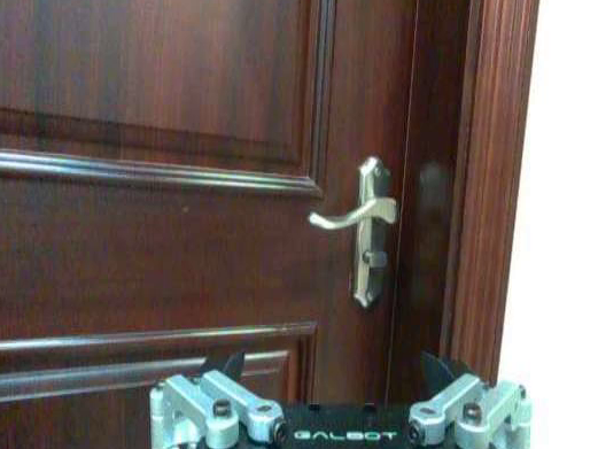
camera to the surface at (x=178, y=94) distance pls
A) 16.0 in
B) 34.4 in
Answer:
A)
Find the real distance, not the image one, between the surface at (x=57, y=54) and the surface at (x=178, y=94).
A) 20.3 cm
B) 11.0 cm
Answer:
B)
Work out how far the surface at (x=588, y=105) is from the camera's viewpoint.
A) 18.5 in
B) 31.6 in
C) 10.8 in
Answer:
A)
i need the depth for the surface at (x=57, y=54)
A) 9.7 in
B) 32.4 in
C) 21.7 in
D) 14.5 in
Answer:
D)
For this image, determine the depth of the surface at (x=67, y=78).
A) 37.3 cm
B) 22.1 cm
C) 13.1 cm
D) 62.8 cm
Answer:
A)
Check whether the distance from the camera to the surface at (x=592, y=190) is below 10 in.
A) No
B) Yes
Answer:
A)
